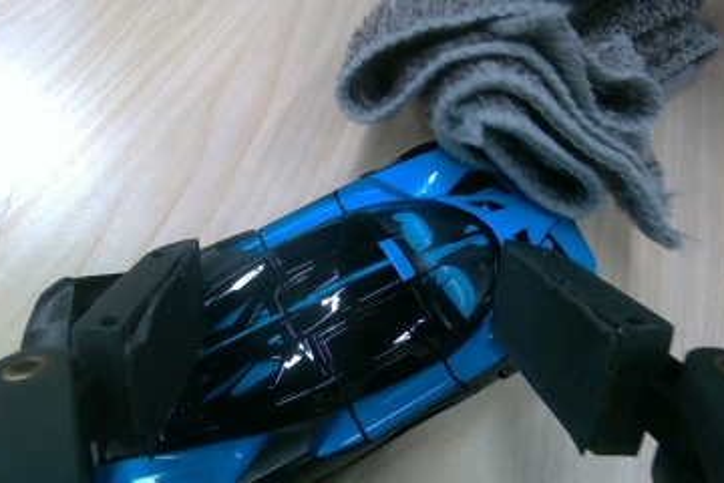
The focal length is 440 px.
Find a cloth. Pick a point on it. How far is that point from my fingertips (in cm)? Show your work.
Where the fingertips would meet: at (345, 270), depth ≈ 11.4 cm
Cloth: at (523, 91), depth ≈ 10.7 cm
Forward = object depth - fingertip depth = 10.7 - 11.4 = -0.7 cm
Right of the fingertips ≈ 4.4 cm
Down from the fingertips ≈ -4.5 cm
Total distance = √(forward² + right² + down²) = √((-0.7)² + 4.4² + (-4.5)²) = 6.3 cm
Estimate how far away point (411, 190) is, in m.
0.126
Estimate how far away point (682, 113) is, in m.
0.169
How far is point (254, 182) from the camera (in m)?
0.161
